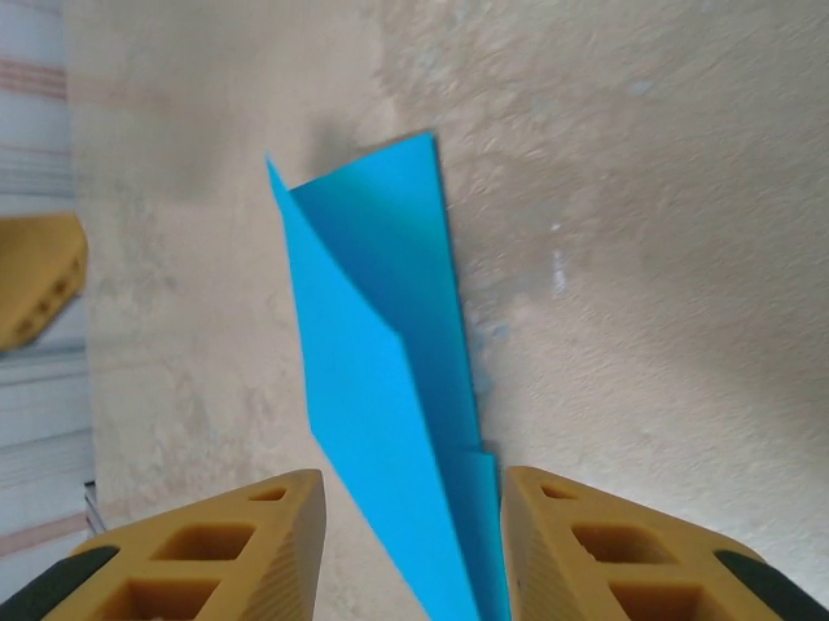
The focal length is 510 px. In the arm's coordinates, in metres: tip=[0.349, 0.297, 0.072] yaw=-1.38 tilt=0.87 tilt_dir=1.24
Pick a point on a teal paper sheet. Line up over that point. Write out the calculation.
Teal paper sheet: pixel (409, 419)
Where the gripper would land: (574, 424)
Offset right in the picture ≈ -0.045 m
Offset up in the picture ≈ -0.005 m
Picture right, in the arm's axes = (cos(yaw), sin(yaw)) = (cos(-1.38), sin(-1.38)) = (0.190, -0.982)
Picture up, in the arm's axes = (-sin(yaw), cos(yaw)) = (0.982, 0.190)
Move = offset right × picture right + offset up × picture up = -0.045 × (0.190, -0.982) + (-0.005) × (0.982, 0.190) = (-0.013, 0.043) m
Goal = tip + move = (0.349, 0.297) + (-0.013, 0.043) = (0.336, 0.340) m
Distance to move = √((-0.013)² + 0.043²) = 0.045 m
Lined up already (within 0.02 m)? 0.045 ≥ 0.02, so no
